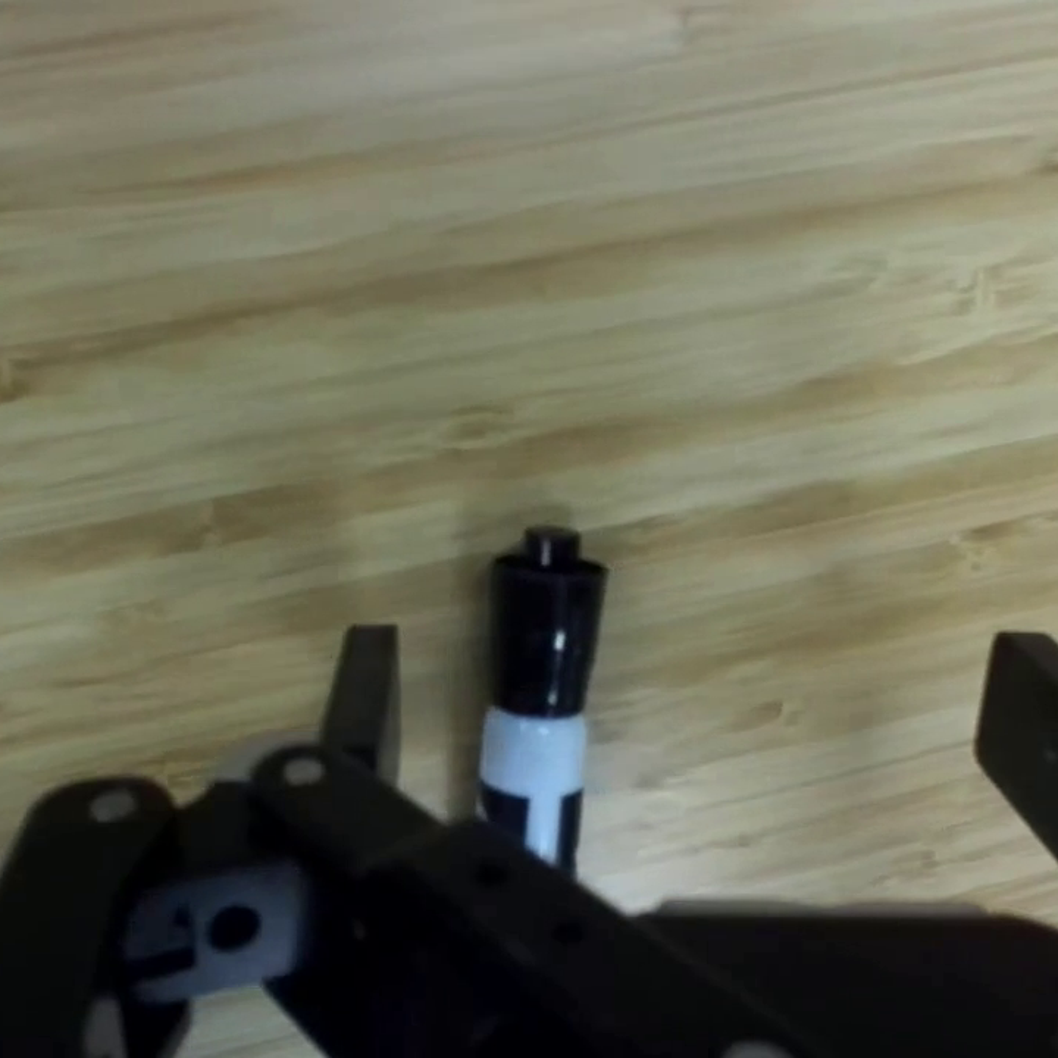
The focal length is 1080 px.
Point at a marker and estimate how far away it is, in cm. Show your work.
Position in the image: (545, 582)
Opposite edges: (492, 691), (584, 702)
Apparent span = √((584 − 492)² + (702 − 691)²) = 93 px
Physical span ≈ 1.5 cm
Depth = focal length × physical span ÷ apparent span = 1080 × 1.5 ÷ 93 = 17.4 cm
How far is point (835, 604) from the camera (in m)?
0.19
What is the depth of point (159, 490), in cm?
16.8
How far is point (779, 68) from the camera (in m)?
0.17
